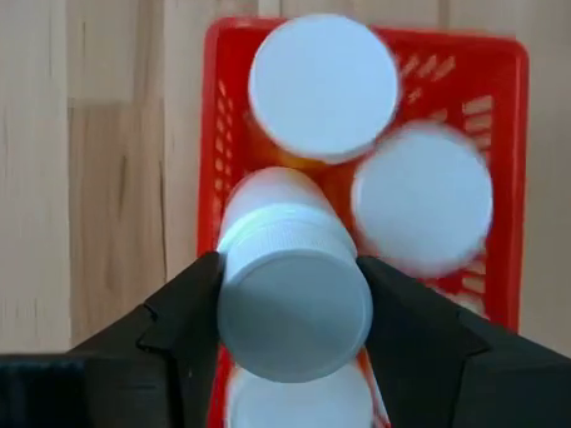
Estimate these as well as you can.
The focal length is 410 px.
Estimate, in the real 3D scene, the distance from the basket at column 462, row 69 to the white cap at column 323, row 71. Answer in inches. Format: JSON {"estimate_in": 2.6}
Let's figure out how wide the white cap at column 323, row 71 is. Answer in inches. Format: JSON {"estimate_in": 1.8}
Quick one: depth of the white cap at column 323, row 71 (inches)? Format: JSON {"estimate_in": 4.8}
